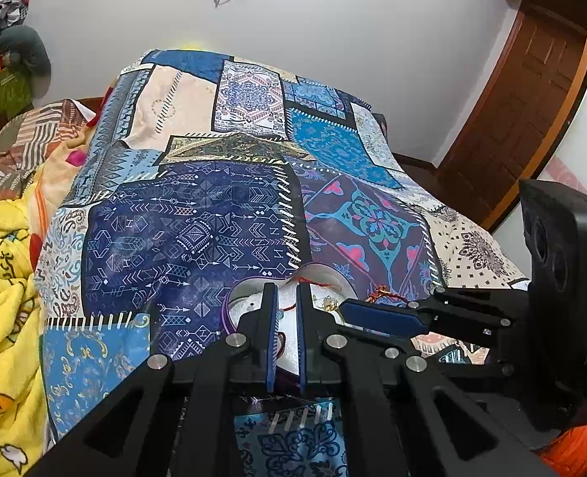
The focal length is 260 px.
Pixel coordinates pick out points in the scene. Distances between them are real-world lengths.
Let me check the distance from the point at 154,162 to the point at 264,229.
Answer:
Roughly 6.8 inches.
How far is the point at 313,14 away from the point at 427,368?
Answer:
Roughly 58.5 inches.
Range to the point at 427,368?
Answer:
Roughly 2.5 inches.
Tell me the distance between the point at 223,346 and the point at 374,213.
Answer:
Roughly 10.4 inches.
distance from camera to the point at 313,14?
Answer:
Roughly 37.4 inches.
What is the distance between the camera and the point at 154,162?
Answer:
Roughly 10.8 inches.
